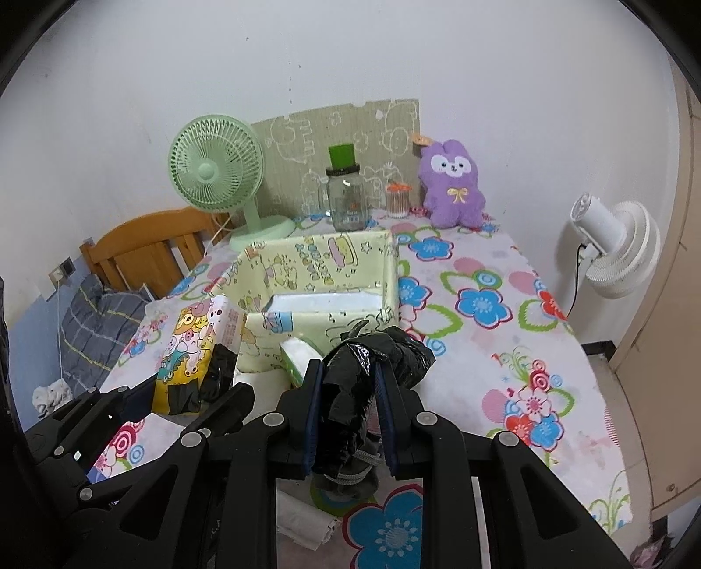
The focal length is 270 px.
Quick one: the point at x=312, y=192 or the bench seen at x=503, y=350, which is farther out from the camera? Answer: the point at x=312, y=192
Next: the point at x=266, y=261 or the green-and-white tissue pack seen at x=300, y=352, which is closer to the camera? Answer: the green-and-white tissue pack seen at x=300, y=352
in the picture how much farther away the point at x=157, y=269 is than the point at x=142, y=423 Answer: 24.1 inches
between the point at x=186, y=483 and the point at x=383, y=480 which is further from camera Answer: the point at x=383, y=480
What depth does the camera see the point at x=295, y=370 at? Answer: 8.0 inches
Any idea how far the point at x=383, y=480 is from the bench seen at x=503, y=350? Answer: 7.7 inches
